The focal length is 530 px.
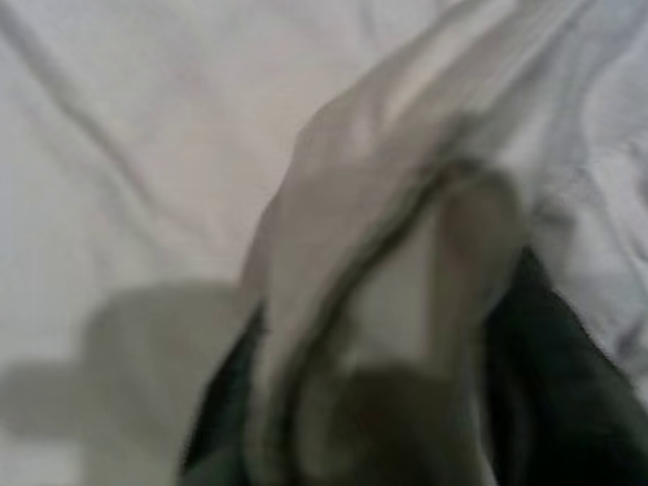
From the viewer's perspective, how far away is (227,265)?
10.9 cm

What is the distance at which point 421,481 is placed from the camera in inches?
2.42

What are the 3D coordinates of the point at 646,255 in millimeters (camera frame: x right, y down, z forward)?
(63, 3, 98)

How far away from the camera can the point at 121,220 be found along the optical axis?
0.405ft

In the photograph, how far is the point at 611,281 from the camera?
3.81 inches

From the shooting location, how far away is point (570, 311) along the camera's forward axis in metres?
0.067

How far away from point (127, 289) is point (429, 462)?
0.083m

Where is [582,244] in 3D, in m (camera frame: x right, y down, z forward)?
(0.049, 0.000, 0.097)

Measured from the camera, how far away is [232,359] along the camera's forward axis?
0.222 ft

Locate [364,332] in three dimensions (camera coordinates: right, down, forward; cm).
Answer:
(0.5, 1.1, 6.6)

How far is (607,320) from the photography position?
96 millimetres

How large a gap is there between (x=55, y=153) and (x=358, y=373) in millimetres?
95

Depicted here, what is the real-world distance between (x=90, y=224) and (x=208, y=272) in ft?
0.110

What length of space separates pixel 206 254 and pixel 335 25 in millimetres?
55

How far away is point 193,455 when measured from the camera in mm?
63

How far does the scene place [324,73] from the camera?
0.353 feet
